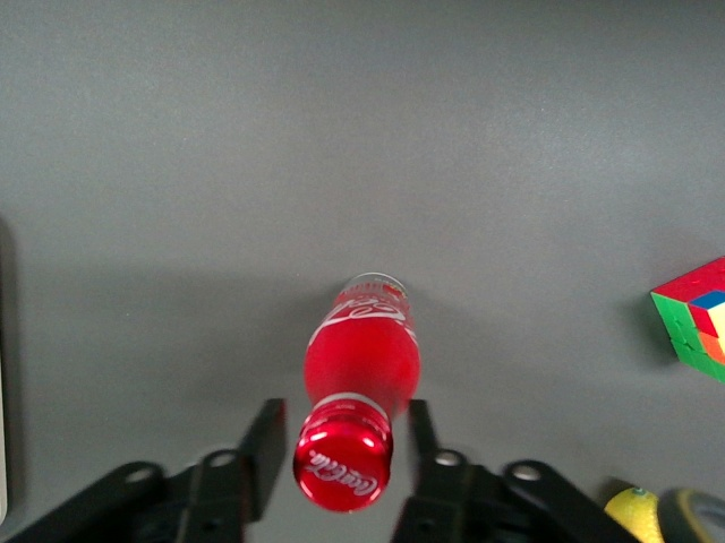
Operator: Which is farther away in this picture, the spot at pixel [707, 398] or the spot at pixel [425, 450]?
Robot: the spot at pixel [707, 398]
Operator: What's the straight distance from the spot at pixel [707, 398] over to the spot at pixel [347, 138]?
Robot: 31 centimeters
Operator: The spot at pixel [97, 470] and the spot at pixel [415, 301]: distance?
Robot: 27 centimeters
Operator: Report the point-to-point distance between the spot at pixel [187, 446] and the spot at pixel [425, 450].
Robot: 27 centimeters
Operator: If I'm looking through this camera, how far away is the spot at pixel [415, 301]?
Robot: 30 centimeters
Operator: Is the spot at pixel [97, 470] in front of the spot at pixel [409, 69], as seen from the camera? Yes or no?
Robot: no
Operator: i need the depth for the spot at pixel [187, 446]
Robot: 32 centimeters
Operator: From the camera, how far is the spot at pixel [347, 138]?
Robot: 29 centimeters
